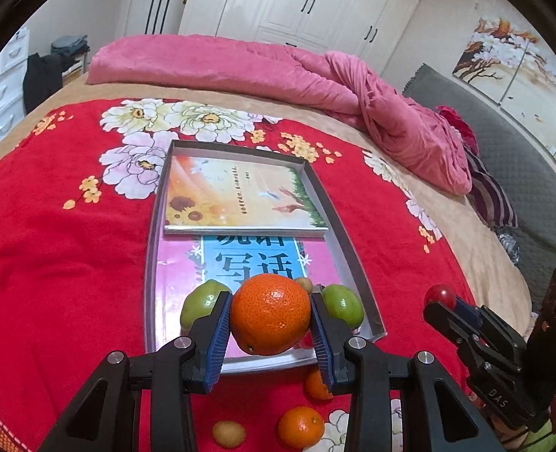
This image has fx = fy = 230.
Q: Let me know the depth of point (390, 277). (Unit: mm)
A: Roughly 313mm from the viewpoint.
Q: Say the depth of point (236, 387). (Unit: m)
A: 0.161m or so.
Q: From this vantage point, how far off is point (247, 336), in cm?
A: Point (247, 336) sits about 9.4cm away.
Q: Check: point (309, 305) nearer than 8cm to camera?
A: no
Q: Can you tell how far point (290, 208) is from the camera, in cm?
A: Close to 31.4cm.
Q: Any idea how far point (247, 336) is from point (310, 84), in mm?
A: Around 760mm.
